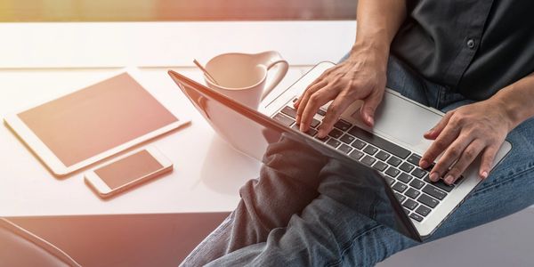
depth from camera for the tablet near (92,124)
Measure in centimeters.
198.9 centimeters.
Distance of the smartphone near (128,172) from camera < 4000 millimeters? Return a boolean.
True
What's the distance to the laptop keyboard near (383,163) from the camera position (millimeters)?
1771 millimeters.
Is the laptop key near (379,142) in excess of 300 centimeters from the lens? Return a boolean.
False
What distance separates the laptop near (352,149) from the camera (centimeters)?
178.9 centimeters.
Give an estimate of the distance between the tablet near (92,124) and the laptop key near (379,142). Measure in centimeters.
47.1 centimeters.
